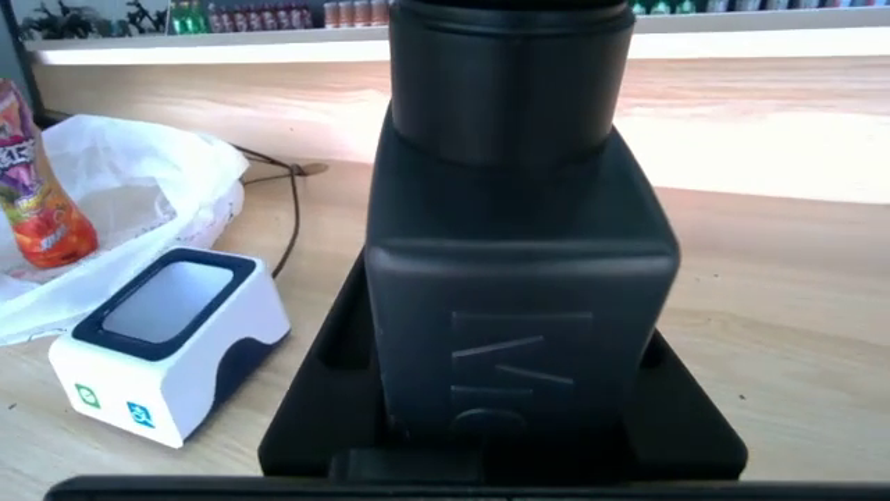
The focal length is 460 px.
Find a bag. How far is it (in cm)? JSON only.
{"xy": [146, 174], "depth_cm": 58.2}
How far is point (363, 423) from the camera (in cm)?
7.0
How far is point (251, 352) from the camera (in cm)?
33.2
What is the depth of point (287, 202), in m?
0.578
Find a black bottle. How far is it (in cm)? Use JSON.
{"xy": [523, 251], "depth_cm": 5.2}
